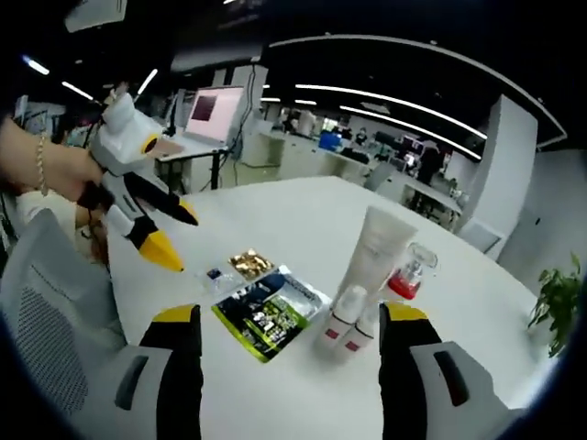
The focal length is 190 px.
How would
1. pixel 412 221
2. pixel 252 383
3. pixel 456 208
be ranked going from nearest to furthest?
pixel 252 383, pixel 412 221, pixel 456 208

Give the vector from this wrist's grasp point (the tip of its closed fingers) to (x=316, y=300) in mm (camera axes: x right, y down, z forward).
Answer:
(33, 75, 173)

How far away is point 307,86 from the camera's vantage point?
14.749 ft

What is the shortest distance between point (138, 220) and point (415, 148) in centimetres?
540.2

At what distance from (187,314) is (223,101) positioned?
756 millimetres

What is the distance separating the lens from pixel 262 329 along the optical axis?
234 millimetres

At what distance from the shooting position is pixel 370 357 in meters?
0.213

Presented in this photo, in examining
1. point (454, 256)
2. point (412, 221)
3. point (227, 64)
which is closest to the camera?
point (227, 64)

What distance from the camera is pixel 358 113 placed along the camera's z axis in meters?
5.172

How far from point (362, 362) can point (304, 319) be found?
0.364 ft

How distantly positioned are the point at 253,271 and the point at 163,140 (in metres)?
0.716

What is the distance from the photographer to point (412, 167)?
3.789m

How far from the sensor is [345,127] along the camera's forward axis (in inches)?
214.59

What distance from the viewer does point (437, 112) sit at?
3.133 metres

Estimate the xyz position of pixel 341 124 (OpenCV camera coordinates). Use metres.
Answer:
(1.613, -3.051, 5.431)

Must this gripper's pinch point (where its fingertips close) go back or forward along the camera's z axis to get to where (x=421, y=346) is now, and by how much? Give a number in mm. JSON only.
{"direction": "back", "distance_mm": 73}

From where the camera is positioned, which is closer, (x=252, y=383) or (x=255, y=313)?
(x=252, y=383)

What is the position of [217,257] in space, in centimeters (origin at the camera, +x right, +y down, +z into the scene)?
(-13.9, 6.9, 35.0)

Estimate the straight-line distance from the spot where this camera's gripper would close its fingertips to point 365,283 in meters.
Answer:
0.110

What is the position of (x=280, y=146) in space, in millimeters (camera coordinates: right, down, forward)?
(-211, -1567, 3855)

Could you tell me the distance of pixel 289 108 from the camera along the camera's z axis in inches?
198.14

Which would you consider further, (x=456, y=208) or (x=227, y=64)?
(x=456, y=208)

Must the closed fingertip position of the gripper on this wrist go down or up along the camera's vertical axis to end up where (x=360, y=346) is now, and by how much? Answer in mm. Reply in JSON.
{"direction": "down", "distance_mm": 84}

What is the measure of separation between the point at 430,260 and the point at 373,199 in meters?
0.833

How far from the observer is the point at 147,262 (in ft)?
0.929

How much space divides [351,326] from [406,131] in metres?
5.998

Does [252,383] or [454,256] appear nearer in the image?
[252,383]
